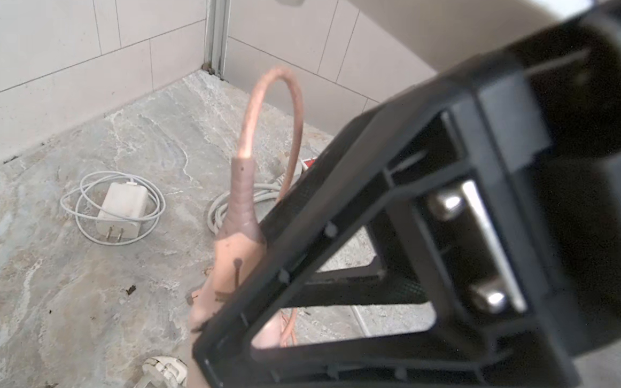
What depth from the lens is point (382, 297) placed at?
0.475 ft

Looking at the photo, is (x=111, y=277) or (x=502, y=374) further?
(x=111, y=277)

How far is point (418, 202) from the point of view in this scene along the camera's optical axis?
3.33 inches

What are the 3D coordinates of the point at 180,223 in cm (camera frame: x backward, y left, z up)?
(-41.1, 15.9, -3.4)

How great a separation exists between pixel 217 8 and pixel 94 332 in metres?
0.586

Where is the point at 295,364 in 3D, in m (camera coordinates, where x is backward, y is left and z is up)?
(-0.091, 0.004, -0.041)

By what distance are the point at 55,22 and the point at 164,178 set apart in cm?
23.9

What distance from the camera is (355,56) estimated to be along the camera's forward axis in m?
0.634

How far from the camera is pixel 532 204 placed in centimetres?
8.0

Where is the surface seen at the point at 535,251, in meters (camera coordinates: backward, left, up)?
(-0.081, -0.042, -0.011)

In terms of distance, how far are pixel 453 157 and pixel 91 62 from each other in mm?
574

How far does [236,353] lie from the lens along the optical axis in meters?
0.090

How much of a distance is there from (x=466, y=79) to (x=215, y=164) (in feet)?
1.504

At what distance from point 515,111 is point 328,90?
62.3cm

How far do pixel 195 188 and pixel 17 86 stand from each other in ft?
0.872

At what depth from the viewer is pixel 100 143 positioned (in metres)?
0.470

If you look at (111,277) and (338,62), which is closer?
(111,277)

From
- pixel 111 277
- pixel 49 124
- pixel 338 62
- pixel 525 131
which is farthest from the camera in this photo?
pixel 338 62

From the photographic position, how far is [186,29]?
646 millimetres

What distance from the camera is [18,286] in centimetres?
29.5

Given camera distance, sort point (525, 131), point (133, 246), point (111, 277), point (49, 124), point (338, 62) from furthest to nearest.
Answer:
point (338, 62)
point (49, 124)
point (133, 246)
point (111, 277)
point (525, 131)

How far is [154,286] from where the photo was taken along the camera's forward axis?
0.343 meters

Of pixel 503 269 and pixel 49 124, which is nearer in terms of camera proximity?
pixel 503 269
